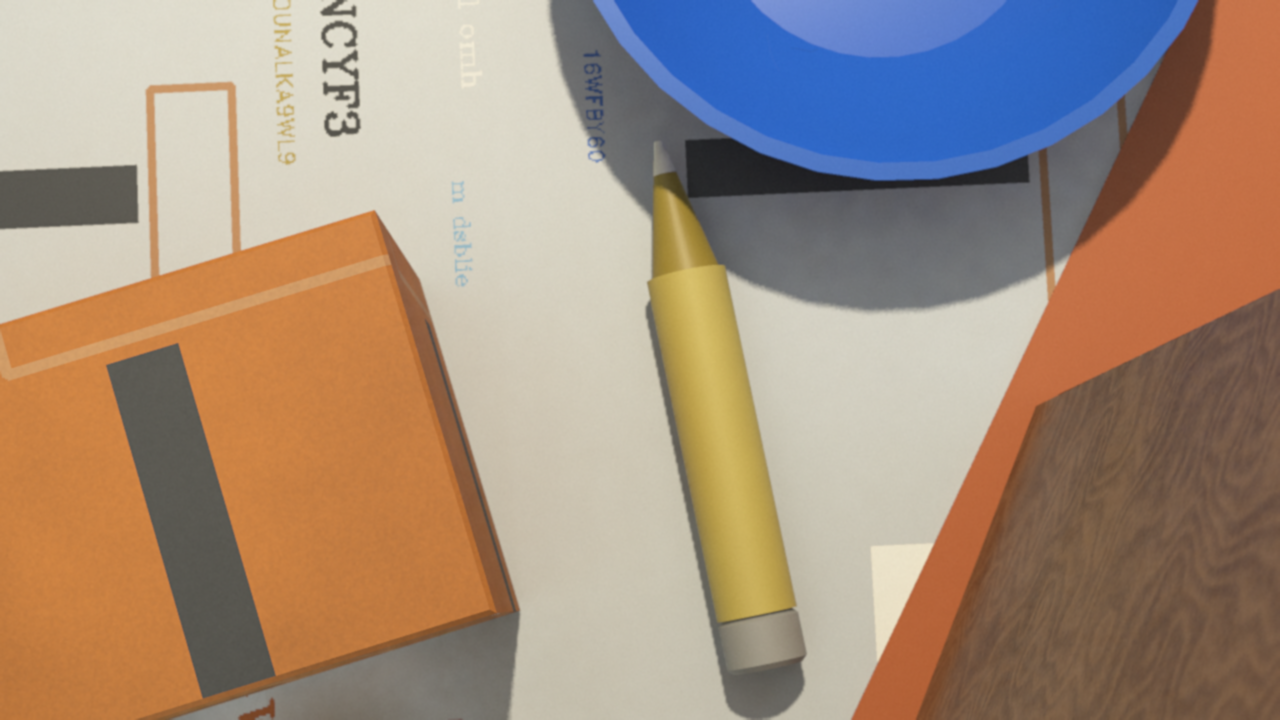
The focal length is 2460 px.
### what depth is the marker seen at (720, 437) at
[metres]
0.431 m

### Tell me how far into the scene the spot at (209, 710) sits, measured from the camera. [metres]
0.440 m

### Along the viewing direction, how far away is the spot at (231, 368)? [metres]
0.364 m

